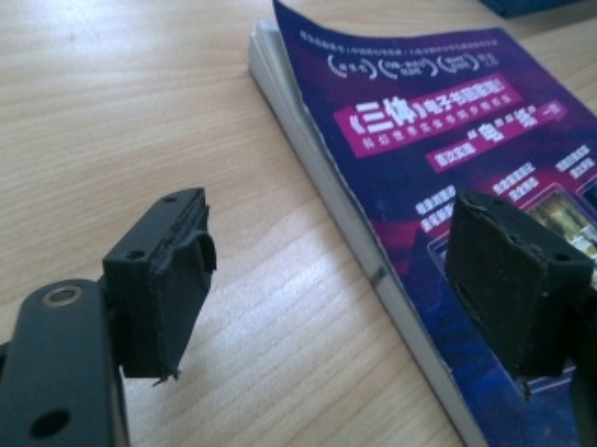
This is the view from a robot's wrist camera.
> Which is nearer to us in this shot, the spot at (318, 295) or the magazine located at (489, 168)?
spot at (318, 295)
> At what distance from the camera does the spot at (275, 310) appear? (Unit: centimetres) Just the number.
14
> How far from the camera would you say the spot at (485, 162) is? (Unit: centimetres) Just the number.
19
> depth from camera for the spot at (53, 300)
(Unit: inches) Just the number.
3
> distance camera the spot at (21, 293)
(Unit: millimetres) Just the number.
127
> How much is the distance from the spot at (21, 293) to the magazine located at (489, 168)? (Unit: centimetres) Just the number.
19
